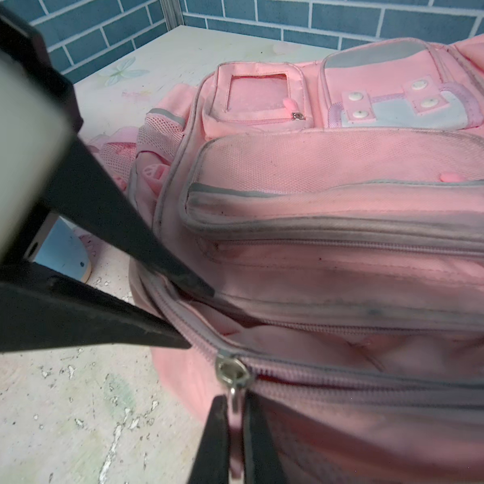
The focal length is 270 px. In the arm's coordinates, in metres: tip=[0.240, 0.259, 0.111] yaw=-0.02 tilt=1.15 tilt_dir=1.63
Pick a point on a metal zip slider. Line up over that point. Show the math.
Metal zip slider: pixel (233, 373)
Spot straight below the gripper: (230, 409)
Error right in the picture ≈ 0.003 m
Error up in the picture ≈ 0.008 m
Picture right, in the arm's axes = (cos(yaw), sin(yaw)) = (cos(-0.02), sin(-0.02)) = (1.000, -0.020)
Picture up, in the arm's axes = (-sin(yaw), cos(yaw)) = (0.020, 1.000)
Move = error right * picture right + error up * picture up = 0.003 * (1.000, -0.020) + 0.008 * (0.020, 1.000) = (0.003, 0.008) m
New position = tip + move = (0.240, 0.259) + (0.003, 0.008) = (0.243, 0.267) m
Distance to move = sqrt(0.003^2 + 0.008^2) = 0.009 m
Lined up before the move (within 0.02 m)? 0.009 < 0.02, so yes
